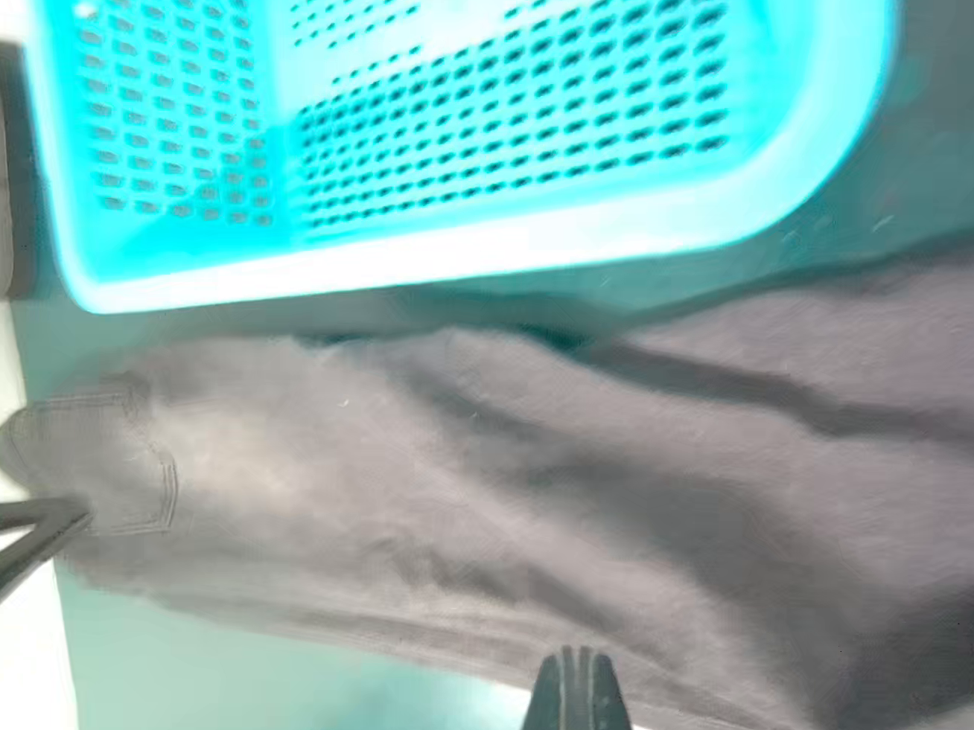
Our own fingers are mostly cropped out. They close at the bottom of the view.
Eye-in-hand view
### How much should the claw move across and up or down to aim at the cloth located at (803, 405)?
9.6 centimeters right / 0.0 centimeters up

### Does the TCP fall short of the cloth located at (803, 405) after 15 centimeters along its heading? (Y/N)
N

